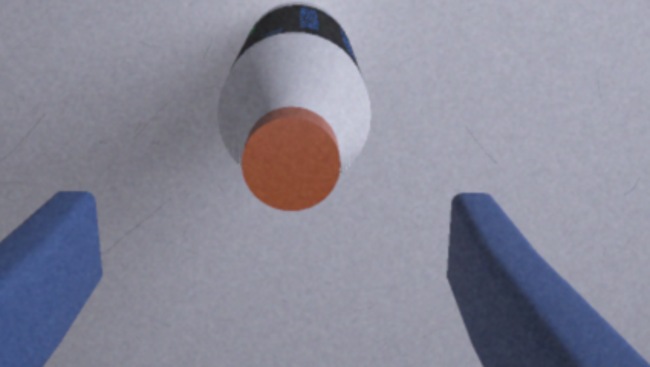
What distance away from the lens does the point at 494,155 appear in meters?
0.411

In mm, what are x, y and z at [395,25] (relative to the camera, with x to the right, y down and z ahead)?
(38, -86, 383)

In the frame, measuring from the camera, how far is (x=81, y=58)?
1.264 ft

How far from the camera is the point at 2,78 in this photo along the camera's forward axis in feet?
1.273

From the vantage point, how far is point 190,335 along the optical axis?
44.8cm

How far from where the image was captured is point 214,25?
0.381m

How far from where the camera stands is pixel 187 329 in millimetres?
446

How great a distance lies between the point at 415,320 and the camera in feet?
1.469

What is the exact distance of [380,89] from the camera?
15.57 inches

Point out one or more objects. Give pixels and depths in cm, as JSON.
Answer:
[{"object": "bottle", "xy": [294, 83], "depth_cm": 23.9}]
